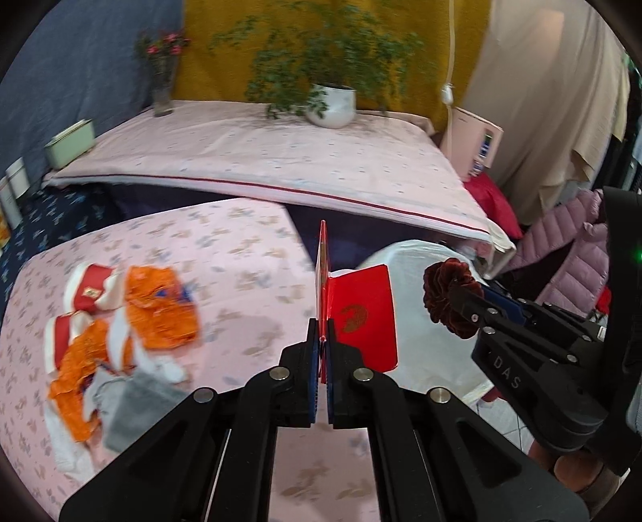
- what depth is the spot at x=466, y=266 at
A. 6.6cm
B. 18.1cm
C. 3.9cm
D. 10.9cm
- B
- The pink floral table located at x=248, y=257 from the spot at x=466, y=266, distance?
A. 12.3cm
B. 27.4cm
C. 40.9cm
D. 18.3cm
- B
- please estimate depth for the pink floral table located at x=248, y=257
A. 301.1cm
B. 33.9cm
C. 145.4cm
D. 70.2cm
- B
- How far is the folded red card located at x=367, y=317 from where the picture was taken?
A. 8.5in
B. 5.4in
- B
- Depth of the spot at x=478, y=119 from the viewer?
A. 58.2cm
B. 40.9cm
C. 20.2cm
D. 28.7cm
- A
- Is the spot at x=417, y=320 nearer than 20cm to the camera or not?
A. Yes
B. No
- B
